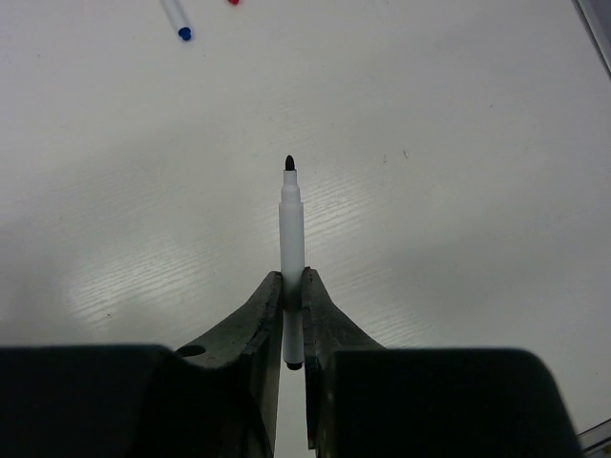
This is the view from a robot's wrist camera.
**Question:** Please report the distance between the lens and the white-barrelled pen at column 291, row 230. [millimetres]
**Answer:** 135

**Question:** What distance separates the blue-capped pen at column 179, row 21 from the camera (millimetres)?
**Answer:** 282

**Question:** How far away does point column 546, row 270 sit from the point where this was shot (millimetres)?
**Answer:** 294

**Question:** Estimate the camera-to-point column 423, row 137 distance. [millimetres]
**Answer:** 296

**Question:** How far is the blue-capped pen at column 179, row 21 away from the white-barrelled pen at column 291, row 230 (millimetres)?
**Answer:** 235

